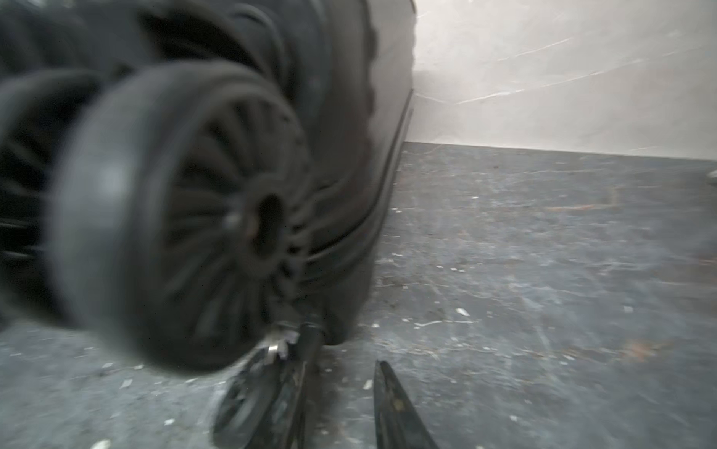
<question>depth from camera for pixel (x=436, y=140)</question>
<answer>Approximately 50.1 cm.</answer>
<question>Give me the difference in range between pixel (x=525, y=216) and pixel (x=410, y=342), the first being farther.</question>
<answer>Approximately 11.4 cm.</answer>
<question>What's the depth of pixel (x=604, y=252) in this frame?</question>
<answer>Approximately 28.0 cm.</answer>
